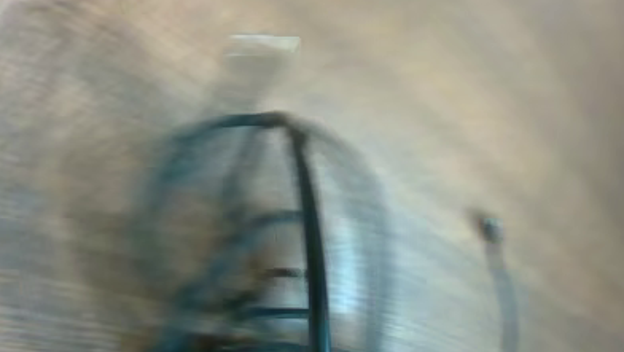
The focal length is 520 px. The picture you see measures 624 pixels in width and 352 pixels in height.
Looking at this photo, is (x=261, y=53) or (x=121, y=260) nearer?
(x=121, y=260)

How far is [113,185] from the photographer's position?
0.19 metres

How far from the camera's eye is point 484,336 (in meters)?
0.37

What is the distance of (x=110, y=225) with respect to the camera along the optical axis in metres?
0.19

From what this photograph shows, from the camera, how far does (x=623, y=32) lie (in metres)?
0.43

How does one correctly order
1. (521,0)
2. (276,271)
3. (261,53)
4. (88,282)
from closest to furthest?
(88,282) < (261,53) < (276,271) < (521,0)

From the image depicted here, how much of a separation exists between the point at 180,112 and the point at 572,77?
12.31 inches

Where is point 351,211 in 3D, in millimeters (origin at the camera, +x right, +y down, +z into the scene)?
(20, 18, 263)

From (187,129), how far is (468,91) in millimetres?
181

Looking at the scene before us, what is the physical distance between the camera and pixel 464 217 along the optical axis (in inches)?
12.83

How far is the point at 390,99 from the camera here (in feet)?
0.88

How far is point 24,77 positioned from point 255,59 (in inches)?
3.37

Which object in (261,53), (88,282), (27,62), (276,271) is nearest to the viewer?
(27,62)

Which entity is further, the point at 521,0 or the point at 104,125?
the point at 521,0

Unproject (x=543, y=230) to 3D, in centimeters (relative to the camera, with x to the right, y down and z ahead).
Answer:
(18.1, 4.2, 39.6)

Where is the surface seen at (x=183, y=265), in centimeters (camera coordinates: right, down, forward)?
(-5.2, 3.6, 20.9)

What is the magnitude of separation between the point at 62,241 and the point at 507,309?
31.8 centimetres

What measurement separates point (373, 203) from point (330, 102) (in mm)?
61

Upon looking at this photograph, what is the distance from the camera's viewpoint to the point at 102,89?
181 millimetres

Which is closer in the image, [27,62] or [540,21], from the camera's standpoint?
[27,62]

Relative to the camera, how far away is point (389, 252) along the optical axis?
287 millimetres

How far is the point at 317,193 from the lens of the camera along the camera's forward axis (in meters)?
0.25

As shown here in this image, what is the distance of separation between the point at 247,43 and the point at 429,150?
12.9 cm
